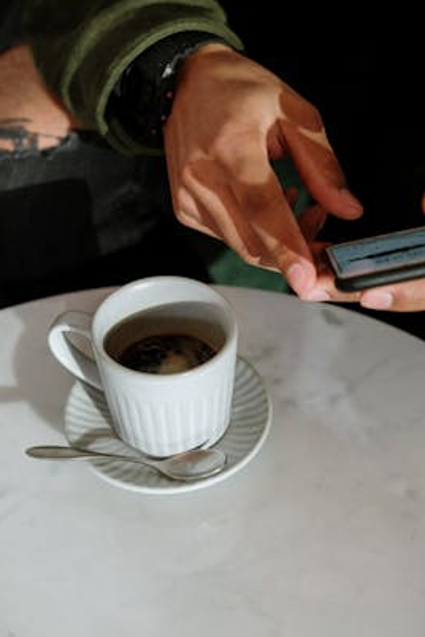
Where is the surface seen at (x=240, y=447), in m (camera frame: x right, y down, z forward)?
(0.02, 0.09, 0.74)

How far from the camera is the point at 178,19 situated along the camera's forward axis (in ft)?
3.01

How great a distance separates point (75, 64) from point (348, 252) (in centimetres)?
42

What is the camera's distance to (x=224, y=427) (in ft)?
2.42

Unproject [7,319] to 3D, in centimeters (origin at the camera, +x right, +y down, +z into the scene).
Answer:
(-17, 0, 87)

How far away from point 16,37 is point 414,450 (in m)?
0.66

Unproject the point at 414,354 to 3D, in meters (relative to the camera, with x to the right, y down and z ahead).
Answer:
(0.15, 0.03, 0.82)

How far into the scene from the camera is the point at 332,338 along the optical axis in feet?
2.76

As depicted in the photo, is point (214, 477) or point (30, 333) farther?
point (30, 333)

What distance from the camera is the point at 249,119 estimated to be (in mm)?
847

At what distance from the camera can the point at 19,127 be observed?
3.52ft

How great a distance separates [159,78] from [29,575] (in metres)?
0.44

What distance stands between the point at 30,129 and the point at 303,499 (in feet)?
1.72

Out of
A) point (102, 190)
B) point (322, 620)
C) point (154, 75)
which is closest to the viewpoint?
point (322, 620)

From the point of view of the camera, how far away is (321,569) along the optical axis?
685 mm

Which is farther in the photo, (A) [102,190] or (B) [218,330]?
(A) [102,190]

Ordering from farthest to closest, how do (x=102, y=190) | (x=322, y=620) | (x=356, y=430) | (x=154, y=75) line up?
(x=102, y=190) > (x=154, y=75) > (x=356, y=430) > (x=322, y=620)

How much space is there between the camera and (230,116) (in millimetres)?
850

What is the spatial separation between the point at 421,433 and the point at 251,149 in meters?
0.25

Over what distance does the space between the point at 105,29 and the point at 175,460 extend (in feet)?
1.41

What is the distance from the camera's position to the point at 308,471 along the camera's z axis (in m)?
0.75

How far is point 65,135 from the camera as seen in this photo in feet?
3.52
